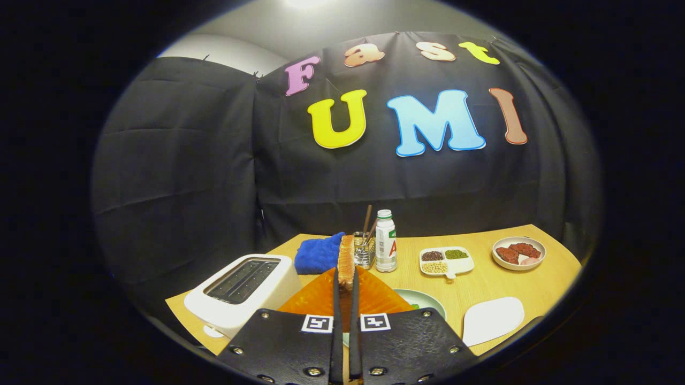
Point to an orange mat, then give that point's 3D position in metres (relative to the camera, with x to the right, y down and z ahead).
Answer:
(320, 299), at (-0.016, 0.070, 0.090)

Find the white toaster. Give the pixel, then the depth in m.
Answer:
[240, 291], 0.175 m

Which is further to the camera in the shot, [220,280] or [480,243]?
[480,243]

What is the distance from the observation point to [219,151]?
74.5cm

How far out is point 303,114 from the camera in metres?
0.801

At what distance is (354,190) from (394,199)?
17.7 centimetres

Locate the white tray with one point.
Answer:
[493, 320]

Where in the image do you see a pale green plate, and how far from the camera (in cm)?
[428, 302], 26.8 cm

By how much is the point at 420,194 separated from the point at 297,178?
59.2cm

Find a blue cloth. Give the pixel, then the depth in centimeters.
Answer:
[319,254], 50.8 centimeters

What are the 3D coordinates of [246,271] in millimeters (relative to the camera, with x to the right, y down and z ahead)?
(-170, 140, 236)

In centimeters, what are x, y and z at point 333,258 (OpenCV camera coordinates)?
(-4.2, 19.8, 49.1)

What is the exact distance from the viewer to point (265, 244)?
3.495 ft

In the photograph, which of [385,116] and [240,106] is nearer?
[385,116]

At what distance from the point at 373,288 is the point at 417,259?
18.60 inches

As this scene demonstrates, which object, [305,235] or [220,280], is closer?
[220,280]

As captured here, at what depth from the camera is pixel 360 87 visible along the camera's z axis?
651 millimetres

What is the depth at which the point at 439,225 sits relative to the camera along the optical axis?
0.626 m

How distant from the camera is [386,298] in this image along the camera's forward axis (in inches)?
3.50

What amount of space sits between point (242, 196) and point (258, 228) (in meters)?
0.258

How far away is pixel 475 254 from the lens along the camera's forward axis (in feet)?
1.412

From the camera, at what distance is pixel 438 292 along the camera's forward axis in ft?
1.051

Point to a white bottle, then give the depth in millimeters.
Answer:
[385, 240], 437 millimeters
